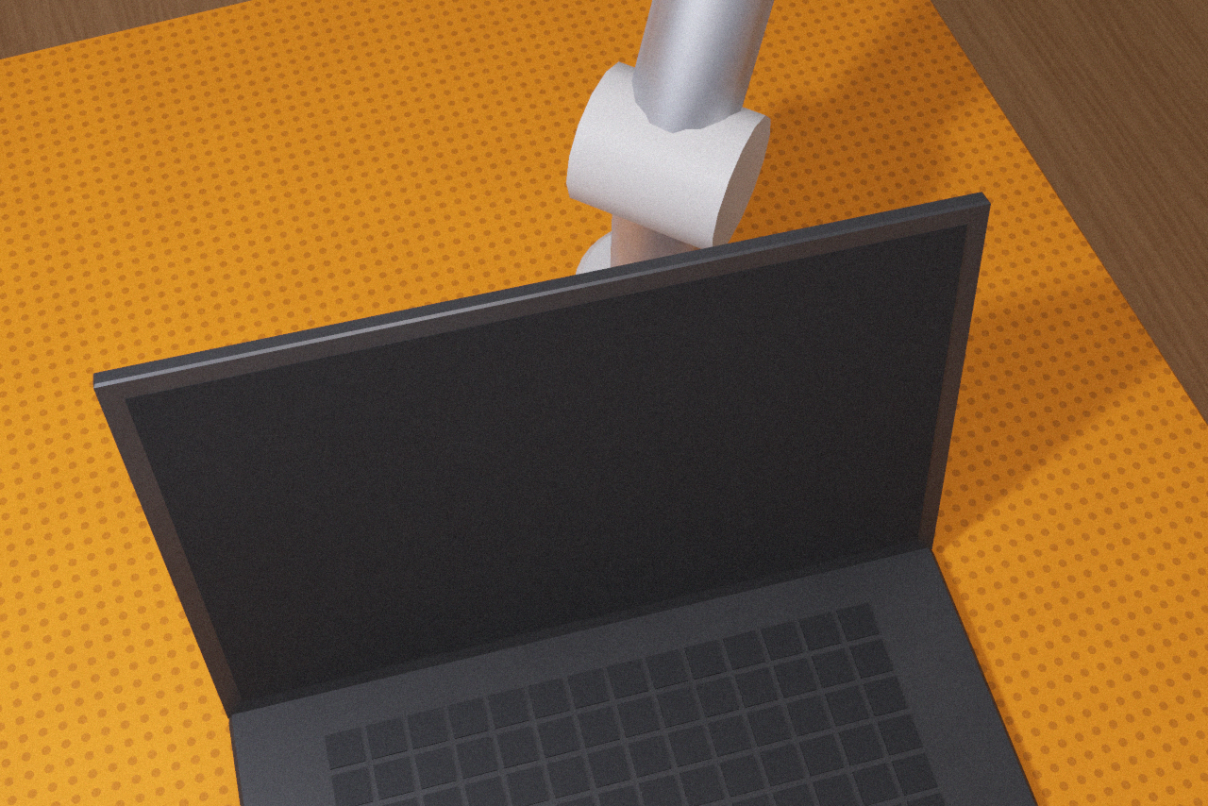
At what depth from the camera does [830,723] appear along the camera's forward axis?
0.68 m

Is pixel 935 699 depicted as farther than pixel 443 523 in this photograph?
Yes

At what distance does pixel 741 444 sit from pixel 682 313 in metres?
0.09

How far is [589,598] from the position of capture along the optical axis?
688 mm

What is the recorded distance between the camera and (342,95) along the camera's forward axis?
0.89 metres

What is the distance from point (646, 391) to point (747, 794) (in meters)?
0.20

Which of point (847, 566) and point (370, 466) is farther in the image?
point (847, 566)

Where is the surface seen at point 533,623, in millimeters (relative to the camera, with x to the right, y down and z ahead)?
(-33, 103, 690)

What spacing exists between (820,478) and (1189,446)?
234mm

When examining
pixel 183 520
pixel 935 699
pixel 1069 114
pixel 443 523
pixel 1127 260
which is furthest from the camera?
pixel 1069 114

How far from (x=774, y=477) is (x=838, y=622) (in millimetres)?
93

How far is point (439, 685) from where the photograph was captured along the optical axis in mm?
689

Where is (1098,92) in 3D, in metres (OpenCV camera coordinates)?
(0.640, -0.401, 1.918)

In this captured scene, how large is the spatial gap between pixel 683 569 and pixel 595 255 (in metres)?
0.19

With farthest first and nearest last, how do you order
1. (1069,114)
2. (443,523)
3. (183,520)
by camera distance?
(1069,114), (443,523), (183,520)

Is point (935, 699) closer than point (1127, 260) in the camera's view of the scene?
Yes

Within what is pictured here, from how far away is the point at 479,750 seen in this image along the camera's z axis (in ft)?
2.21

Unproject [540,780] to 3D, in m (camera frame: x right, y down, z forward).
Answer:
(-0.029, 0.169, 0.666)

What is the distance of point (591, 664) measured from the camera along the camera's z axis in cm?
69.6

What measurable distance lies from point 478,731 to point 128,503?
220 millimetres

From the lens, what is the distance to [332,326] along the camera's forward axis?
0.55 metres

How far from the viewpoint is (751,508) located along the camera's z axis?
67.3 cm

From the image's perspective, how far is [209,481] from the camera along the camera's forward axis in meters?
0.58
